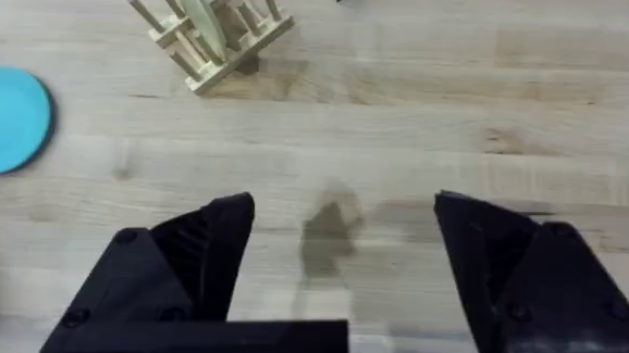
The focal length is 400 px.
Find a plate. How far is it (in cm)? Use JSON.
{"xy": [11, 122], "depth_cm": 41.4}
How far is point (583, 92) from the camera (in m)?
0.404
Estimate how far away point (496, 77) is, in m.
0.409
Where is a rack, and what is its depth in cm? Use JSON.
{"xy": [207, 24], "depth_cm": 33.3}
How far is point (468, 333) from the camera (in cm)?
37.2
